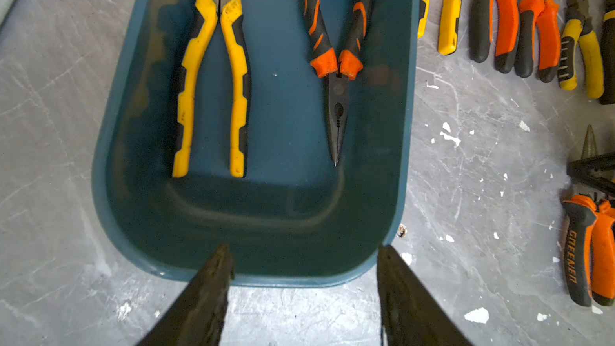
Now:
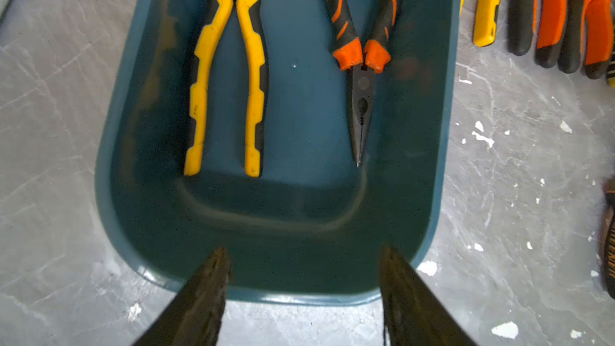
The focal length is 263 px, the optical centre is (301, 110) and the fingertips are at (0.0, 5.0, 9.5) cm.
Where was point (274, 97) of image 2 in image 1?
[257, 104]
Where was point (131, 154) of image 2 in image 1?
[122, 159]
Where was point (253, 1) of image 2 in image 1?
[235, 17]
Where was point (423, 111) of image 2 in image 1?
[389, 112]
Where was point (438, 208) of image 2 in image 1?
[405, 201]
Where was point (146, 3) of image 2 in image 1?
[138, 19]
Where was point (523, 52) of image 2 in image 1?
[483, 59]
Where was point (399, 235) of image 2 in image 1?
[370, 226]
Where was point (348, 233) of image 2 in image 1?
[328, 227]
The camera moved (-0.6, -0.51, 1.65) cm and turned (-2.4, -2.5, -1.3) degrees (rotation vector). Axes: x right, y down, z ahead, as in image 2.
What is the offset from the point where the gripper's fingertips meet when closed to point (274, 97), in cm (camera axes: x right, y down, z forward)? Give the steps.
Same point in image 1: (257, 104)
Lens distortion: small
Corrected for the turn = (257, 104) rotated by (2.4, 2.5, 1.3) degrees = (269, 92)
Disparity in x = 269 - 274 = -5 px, too small to triangulate
Estimated depth ≈ 18.9 cm
Right of the camera = (x - centre x) · depth / focal length = (274 - 301) · 18.9 / 263 = -1.9 cm
Down from the camera = (y - centre y) · depth / focal length = (97 - 110) · 18.9 / 263 = -0.9 cm
Offset = (right, down, depth) - fingertips = (-1.9, -0.9, 18.9) - (0.0, 5.0, 9.5) = (-1.9, -5.9, 9.4) cm
Between the fingers? no
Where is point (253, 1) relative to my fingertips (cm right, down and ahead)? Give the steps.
Same point in image 1: (235, 17)
Lens distortion: small
Corrected for the turn = (235, 17) rotated by (2.4, 2.5, 1.3) degrees = (248, 4)
Disparity in x = 248 - 253 = -5 px, too small to triangulate
Estimated depth ≈ 17.6 cm
Right of the camera ≈ -3.2 cm
Down from the camera ≈ -6.8 cm
Offset = (right, down, depth) - fingertips = (-3.2, -6.8, 17.6) - (0.0, 5.0, 9.5) = (-3.2, -11.8, 8.1) cm
Between the fingers? no
